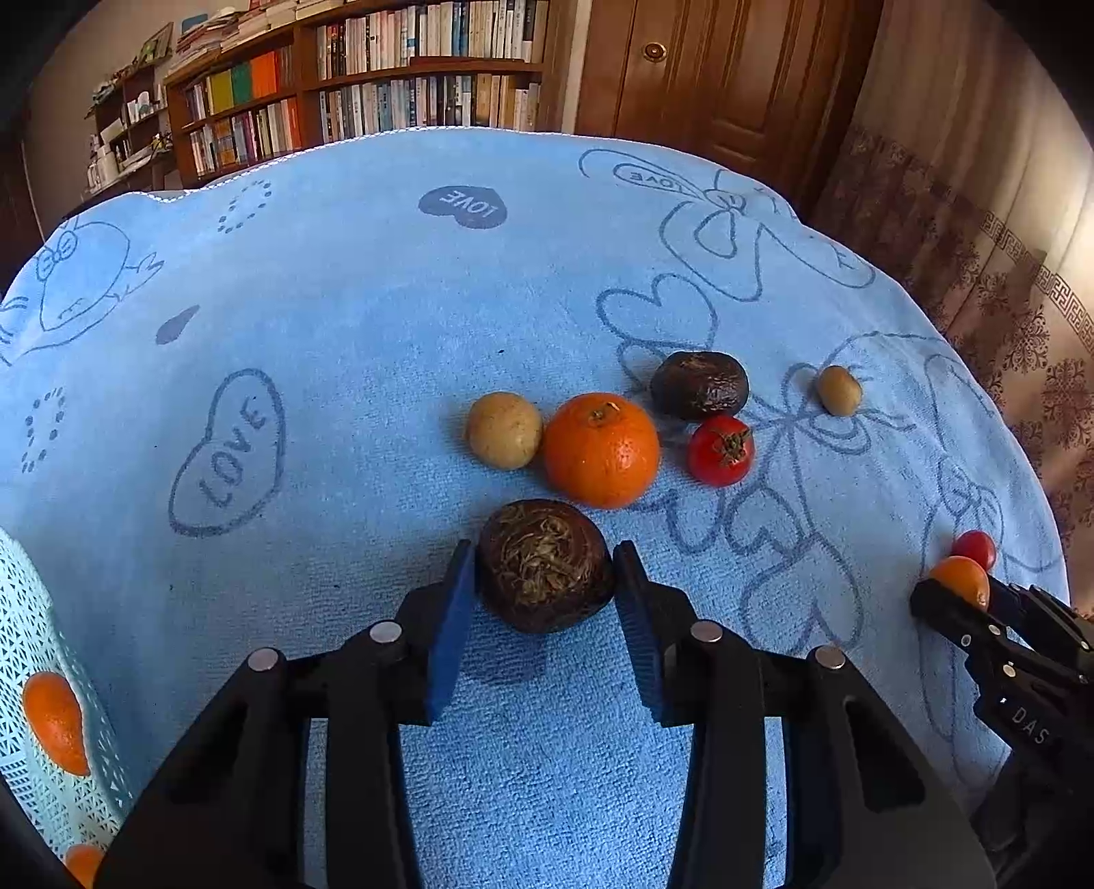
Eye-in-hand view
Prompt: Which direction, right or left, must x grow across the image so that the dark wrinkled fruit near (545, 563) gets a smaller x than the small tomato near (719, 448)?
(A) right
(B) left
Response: A

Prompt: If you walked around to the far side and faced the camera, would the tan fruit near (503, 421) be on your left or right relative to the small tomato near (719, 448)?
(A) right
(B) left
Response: A

